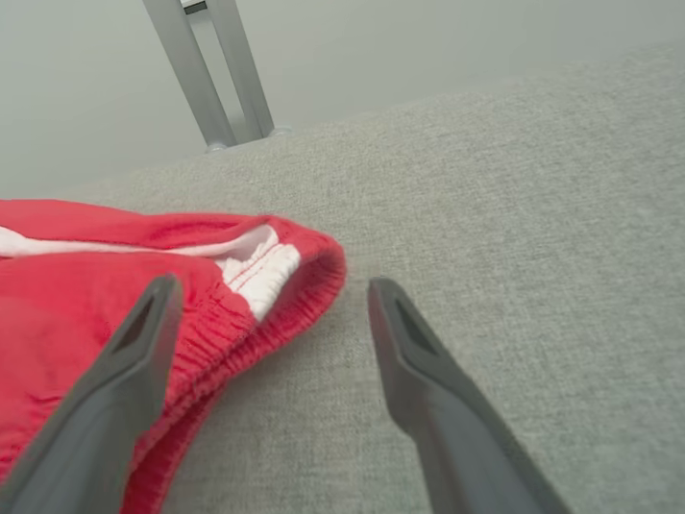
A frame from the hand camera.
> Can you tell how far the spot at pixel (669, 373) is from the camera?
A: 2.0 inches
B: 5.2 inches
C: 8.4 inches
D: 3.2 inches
B
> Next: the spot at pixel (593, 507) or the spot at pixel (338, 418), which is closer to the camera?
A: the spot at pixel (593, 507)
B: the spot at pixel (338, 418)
A
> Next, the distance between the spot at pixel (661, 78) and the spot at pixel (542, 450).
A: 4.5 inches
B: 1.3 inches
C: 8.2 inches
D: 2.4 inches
C
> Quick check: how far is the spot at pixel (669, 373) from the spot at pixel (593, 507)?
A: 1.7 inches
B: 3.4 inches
A
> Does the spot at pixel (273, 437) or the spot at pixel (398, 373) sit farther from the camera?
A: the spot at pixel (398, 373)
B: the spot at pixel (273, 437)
B
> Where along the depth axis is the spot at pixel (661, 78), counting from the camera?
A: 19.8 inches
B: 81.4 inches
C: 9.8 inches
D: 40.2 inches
C
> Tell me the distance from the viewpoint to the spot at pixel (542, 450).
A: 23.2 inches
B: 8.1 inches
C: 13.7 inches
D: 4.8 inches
D
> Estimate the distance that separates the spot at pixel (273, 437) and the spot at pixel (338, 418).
0.8 inches.
